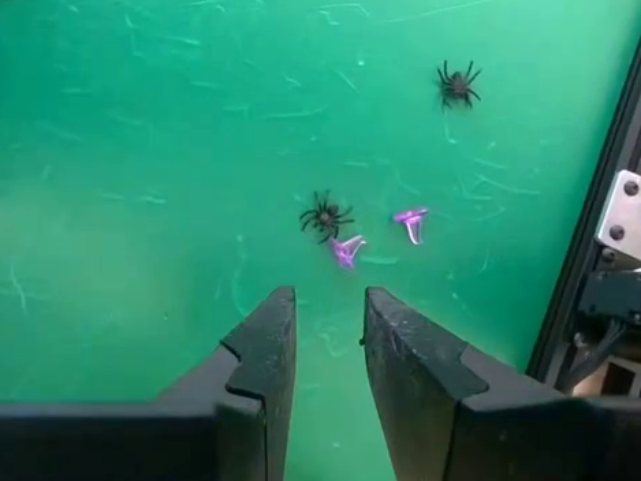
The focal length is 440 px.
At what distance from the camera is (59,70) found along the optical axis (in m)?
0.259

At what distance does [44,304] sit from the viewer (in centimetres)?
25.0

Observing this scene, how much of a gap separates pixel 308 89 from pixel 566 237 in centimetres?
19.6

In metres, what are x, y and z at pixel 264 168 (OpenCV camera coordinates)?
(-0.035, -0.044, 0.275)

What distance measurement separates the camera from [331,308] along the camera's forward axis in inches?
10.88

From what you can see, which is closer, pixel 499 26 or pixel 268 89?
pixel 268 89

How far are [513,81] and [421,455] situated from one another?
29.3 centimetres

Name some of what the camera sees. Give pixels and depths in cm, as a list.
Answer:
- black spider [327, 216]: 27.9 cm

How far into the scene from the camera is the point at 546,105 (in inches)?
12.08

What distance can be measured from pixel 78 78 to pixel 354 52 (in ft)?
0.565

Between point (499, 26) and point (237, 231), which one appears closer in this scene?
point (237, 231)

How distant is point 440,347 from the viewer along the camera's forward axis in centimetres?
7.5

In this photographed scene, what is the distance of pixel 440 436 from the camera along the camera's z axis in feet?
0.217

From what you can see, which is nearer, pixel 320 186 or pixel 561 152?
pixel 320 186

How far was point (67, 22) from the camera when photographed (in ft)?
0.857

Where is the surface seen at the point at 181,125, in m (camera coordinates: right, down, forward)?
(-0.086, -0.071, 0.268)

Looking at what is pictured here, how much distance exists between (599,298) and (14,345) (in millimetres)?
334

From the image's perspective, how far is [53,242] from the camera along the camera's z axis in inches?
9.96
